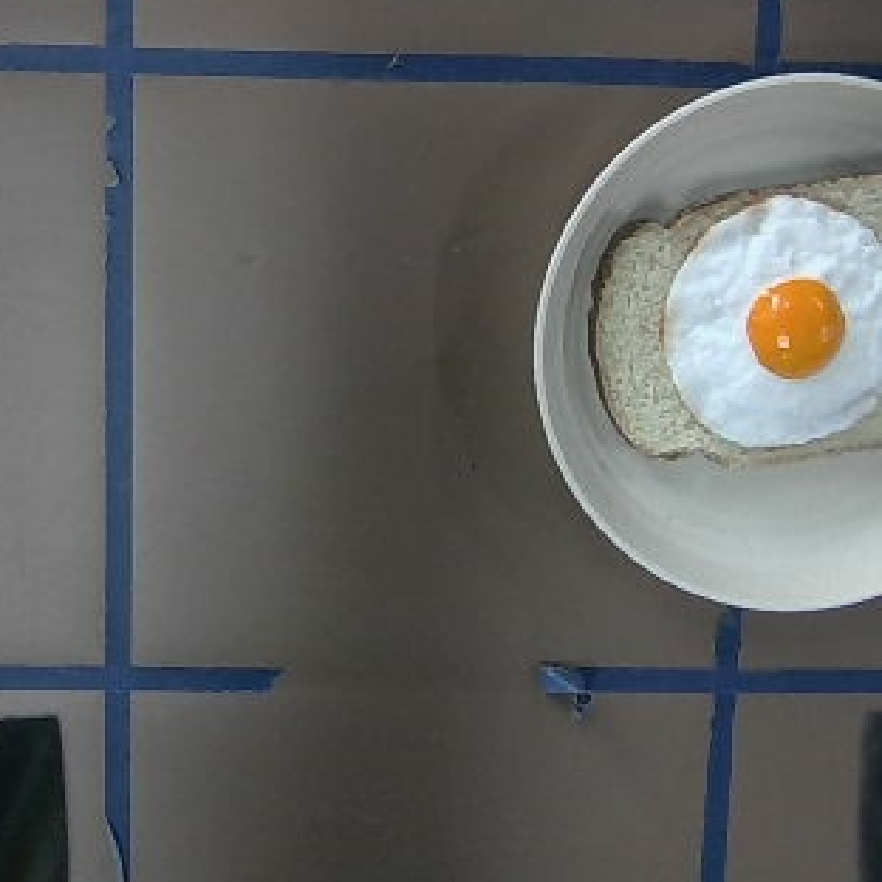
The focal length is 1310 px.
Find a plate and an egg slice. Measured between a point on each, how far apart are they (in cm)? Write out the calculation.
Plate: at (815, 530), depth ≈ 50.9 cm
Egg slice: at (790, 303), depth ≈ 47.3 cm
Difference across the image ≈ 9.1 cm
Depth difference = 50.9 − 47.3 = 3.6 cm
Total distance = √(difference across the image² + depth difference²) = √(9.1² + 3.6²) = 9.8 cm
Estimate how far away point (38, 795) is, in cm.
13.4
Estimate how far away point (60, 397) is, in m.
0.497
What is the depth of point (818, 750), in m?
0.529
